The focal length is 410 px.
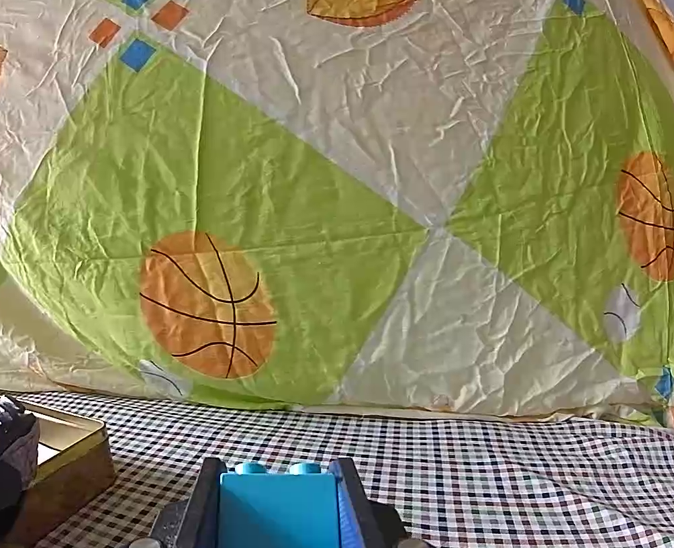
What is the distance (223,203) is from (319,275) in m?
0.12

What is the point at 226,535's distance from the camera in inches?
3.27

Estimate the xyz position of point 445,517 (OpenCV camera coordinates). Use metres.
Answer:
(0.087, 0.173, 0.259)

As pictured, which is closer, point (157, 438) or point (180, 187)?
point (157, 438)

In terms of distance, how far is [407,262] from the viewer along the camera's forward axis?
16.31 inches

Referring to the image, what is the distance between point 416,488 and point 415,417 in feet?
0.45

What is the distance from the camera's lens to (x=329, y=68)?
40.8 centimetres

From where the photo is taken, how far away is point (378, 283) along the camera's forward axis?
415 millimetres

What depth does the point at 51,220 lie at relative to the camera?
41.2 centimetres

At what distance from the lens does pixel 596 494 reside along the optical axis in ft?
0.89

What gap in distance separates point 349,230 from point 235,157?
0.455 ft

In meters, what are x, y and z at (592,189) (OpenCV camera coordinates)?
(0.297, -0.113, 0.408)

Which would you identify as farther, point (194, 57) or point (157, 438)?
point (194, 57)

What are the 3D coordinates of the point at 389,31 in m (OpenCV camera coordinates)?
(0.068, -0.277, 0.407)

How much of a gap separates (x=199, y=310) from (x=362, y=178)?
218 mm

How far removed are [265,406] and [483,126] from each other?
395 millimetres

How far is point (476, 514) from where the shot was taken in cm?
26.1

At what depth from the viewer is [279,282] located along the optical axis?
41.5 centimetres

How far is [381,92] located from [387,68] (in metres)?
0.03

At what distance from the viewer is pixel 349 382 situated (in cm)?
42.3
